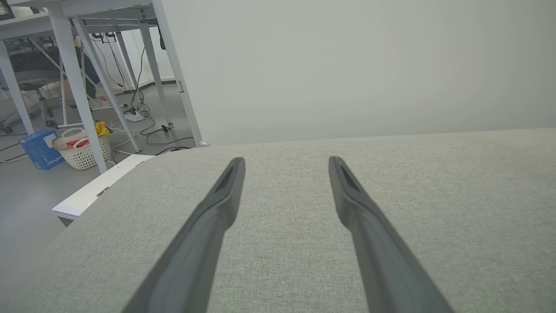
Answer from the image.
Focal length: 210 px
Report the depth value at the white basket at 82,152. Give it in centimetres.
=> 114.4
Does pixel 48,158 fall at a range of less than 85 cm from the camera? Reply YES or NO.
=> NO
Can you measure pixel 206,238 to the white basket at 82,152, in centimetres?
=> 152.2
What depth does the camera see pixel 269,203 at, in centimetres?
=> 28.7
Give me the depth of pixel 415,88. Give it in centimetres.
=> 57.5
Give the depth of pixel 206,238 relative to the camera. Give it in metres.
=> 0.064
